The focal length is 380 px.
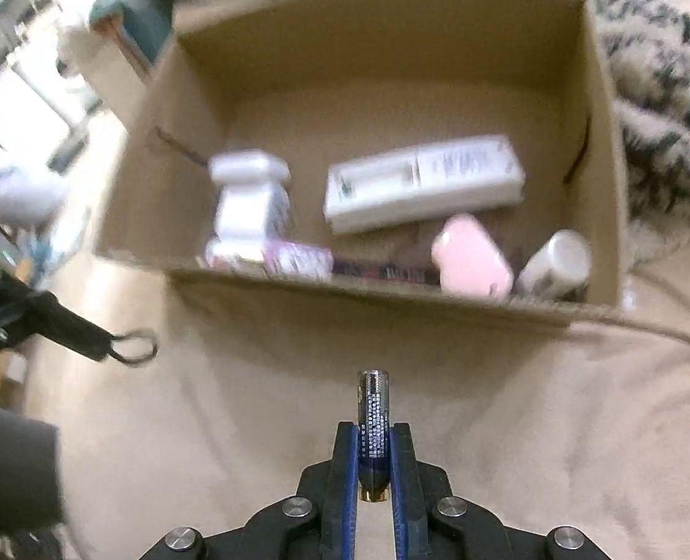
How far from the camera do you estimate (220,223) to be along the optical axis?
26.8 centimetres

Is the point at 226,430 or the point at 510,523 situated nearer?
the point at 510,523

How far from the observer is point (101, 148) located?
1.72 m

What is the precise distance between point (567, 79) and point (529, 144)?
0.219 feet

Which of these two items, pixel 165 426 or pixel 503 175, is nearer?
pixel 503 175

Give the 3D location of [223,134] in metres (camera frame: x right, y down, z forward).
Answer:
(-0.102, -0.125, 0.291)

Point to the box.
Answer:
(377, 292)

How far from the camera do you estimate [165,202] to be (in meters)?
0.24

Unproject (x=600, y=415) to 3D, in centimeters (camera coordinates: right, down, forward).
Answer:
(14.5, 7.2, 16.7)

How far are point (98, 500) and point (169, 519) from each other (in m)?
0.09

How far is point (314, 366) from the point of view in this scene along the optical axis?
0.23m

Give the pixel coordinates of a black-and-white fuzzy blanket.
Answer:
(676, 117)

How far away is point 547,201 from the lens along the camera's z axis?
0.23 meters

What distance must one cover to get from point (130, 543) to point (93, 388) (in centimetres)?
14.4

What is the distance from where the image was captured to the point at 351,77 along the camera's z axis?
295 mm

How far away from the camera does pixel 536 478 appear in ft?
0.53

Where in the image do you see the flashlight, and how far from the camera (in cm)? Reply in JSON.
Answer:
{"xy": [374, 426], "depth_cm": 11.0}

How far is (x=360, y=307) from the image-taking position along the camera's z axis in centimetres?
24.2

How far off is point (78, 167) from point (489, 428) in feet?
7.84
